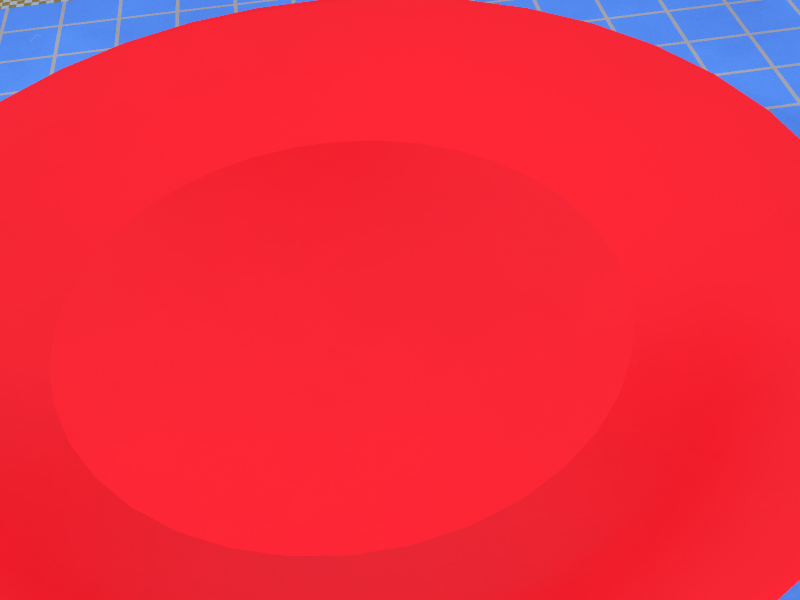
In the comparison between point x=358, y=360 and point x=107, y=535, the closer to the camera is point x=107, y=535.
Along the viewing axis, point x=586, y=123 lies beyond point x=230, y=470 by 7 cm.
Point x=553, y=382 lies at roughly 22 cm from the camera.
